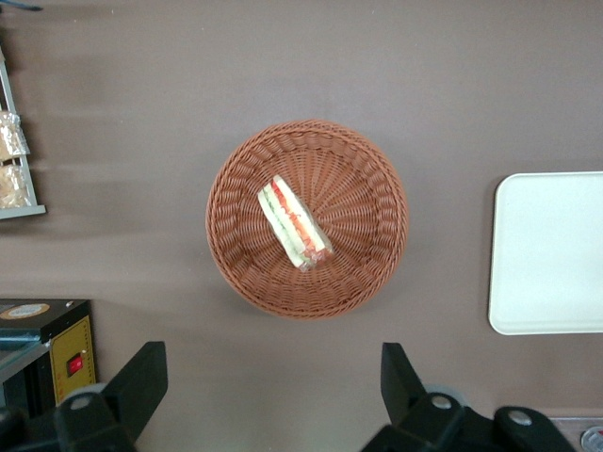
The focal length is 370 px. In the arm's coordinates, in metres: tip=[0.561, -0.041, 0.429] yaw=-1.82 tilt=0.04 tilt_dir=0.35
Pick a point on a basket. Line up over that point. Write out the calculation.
Basket: at (377, 188)
Where the gripper would land: (298, 238)
Gap right in the picture ≈ 0.116 m
Gap up in the picture ≈ 0.062 m
Picture right, in the arm's axes = (cos(yaw), sin(yaw)) = (cos(-1.82), sin(-1.82)) = (-0.247, -0.969)
Picture up, in the arm's axes = (-sin(yaw), cos(yaw)) = (0.969, -0.247)
Move = gap right × picture right + gap up × picture up = 0.116 × (-0.247, -0.969) + 0.062 × (0.969, -0.247) = (0.031, -0.128) m
Target = tip + move = (0.561, -0.041) + (0.031, -0.128) = (0.592, -0.169) m
Distance to move = √(0.031² + (-0.128)²) = 0.132 m
Lined up already (within 0.02 m)? 0.132 ≥ 0.02, so no
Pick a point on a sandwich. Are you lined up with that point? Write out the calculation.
Sandwich: at (294, 225)
Where the gripper would land: (298, 238)
Gap right in the picture ≈ -0.005 m
Gap up in the picture ≈ 0.016 m
Picture right, in the arm's axes = (cos(yaw), sin(yaw)) = (cos(-1.82), sin(-1.82)) = (-0.247, -0.969)
Picture up, in the arm's axes = (-sin(yaw), cos(yaw)) = (0.969, -0.247)
Move = gap right × picture right + gap up × picture up = -0.005 × (-0.247, -0.969) + 0.016 × (0.969, -0.247) = (0.017, 0.001) m
Target = tip + move = (0.561, -0.041) + (0.017, 0.001) = (0.578, -0.040) m
Distance to move = √(0.017² + 0.001²) = 0.017 m
Lined up (within 0.02 m)? 0.017 < 0.02, so yes
